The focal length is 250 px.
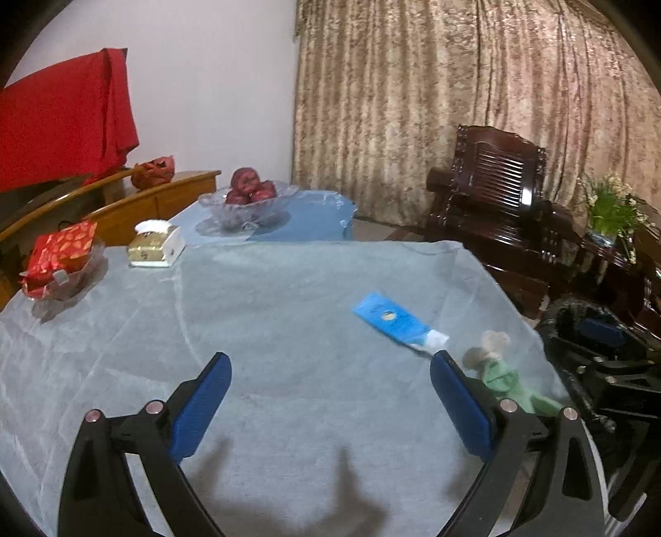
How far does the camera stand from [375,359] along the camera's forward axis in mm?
270

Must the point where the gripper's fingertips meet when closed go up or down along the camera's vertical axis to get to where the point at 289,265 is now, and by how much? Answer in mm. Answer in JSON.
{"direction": "up", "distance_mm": 61}

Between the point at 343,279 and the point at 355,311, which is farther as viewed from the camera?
the point at 343,279

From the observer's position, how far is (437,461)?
16.4 centimetres

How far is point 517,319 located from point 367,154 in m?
2.068

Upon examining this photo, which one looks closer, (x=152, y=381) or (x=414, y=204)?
(x=152, y=381)

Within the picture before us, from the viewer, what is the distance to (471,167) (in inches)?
57.13

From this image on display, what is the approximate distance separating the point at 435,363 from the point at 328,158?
238.3cm

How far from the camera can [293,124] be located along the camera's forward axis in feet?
7.133

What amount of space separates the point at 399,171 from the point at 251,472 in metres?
2.190

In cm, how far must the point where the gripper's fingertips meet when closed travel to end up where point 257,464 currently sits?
13.7

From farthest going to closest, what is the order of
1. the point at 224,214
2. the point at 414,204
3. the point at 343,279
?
the point at 414,204 → the point at 224,214 → the point at 343,279

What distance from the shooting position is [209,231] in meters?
0.603

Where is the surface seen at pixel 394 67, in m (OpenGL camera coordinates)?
(0.533, 1.778, -1.493)

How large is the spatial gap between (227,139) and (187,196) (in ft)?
2.646

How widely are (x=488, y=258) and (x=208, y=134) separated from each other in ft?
6.456

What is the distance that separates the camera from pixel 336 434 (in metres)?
0.193

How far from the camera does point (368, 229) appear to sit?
2064mm

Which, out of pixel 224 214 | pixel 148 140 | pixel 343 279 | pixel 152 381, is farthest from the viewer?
pixel 148 140

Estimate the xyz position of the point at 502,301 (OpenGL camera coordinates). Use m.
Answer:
(0.261, -0.032, -0.318)

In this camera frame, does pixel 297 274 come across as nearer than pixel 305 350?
No

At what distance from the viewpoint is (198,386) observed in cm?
7.8

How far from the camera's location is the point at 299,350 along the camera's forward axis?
280 mm

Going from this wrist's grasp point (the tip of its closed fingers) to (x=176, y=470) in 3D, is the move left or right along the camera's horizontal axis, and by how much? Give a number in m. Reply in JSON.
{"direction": "left", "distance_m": 0.037}

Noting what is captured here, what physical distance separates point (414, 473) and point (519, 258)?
50.16 inches

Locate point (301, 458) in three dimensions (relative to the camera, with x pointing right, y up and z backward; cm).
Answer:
(-2.4, -14.8, -17.2)

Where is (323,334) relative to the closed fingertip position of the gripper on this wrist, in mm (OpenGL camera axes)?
(-8, -30, -173)
